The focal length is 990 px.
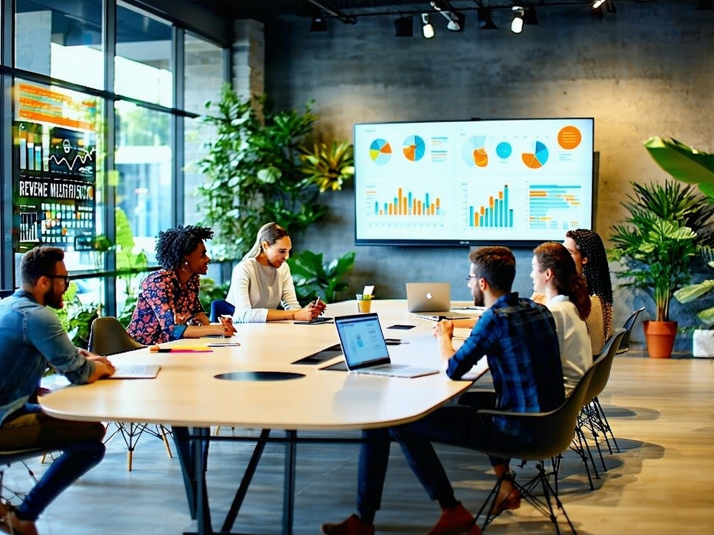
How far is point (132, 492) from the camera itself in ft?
15.7

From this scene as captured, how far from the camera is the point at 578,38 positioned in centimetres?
1026

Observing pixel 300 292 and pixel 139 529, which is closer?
pixel 139 529

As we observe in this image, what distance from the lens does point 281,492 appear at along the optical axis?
15.8 feet

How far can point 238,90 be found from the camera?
10645 millimetres

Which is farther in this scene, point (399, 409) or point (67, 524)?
point (67, 524)

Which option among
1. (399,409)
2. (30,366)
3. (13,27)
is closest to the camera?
(399,409)

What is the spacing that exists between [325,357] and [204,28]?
21.5 feet

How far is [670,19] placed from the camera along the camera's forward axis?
33.1 feet

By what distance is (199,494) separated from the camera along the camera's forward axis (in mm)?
3402

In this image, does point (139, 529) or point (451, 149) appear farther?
point (451, 149)

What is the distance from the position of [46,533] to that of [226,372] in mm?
1031

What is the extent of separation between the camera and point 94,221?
8.41m

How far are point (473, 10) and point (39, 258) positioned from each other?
25.3 feet

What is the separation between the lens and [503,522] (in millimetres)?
4342

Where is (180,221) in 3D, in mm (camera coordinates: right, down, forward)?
(-1809, -474, 10131)

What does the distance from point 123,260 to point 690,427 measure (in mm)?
4926

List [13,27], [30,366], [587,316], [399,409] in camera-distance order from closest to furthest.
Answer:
[399,409] → [30,366] → [587,316] → [13,27]

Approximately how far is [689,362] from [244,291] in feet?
16.6

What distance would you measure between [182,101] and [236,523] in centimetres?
660

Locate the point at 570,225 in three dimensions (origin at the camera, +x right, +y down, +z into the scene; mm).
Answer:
(2161, -427, 10000)

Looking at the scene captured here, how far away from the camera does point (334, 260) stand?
432 inches

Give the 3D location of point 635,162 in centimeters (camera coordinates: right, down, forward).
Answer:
(287, -108, 1020)
